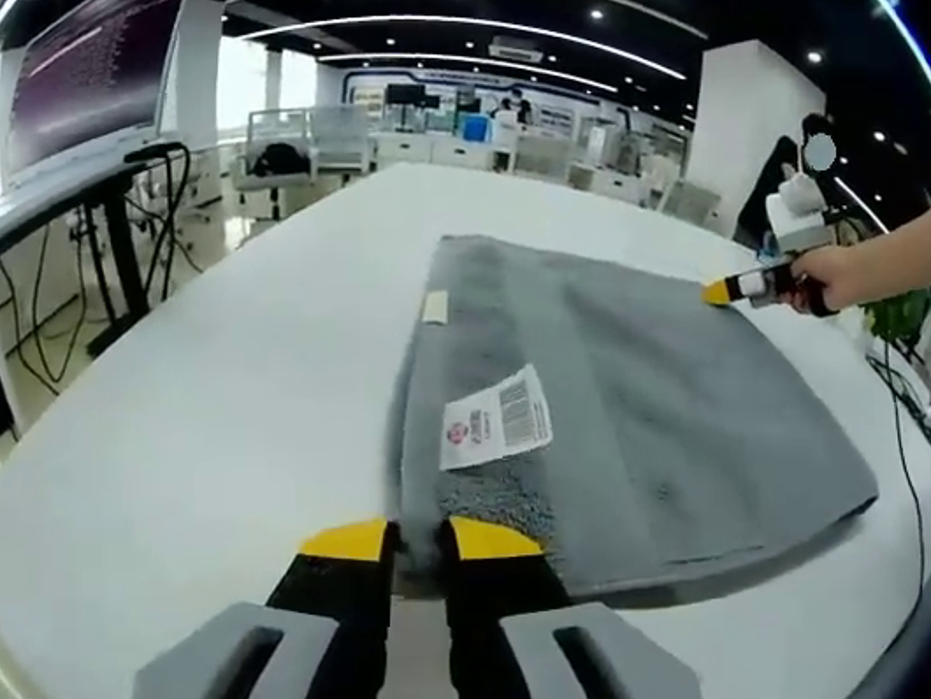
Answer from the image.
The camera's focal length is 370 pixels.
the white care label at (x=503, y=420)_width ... 0.05 meters
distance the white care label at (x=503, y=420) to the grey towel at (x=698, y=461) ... 0.11 meters
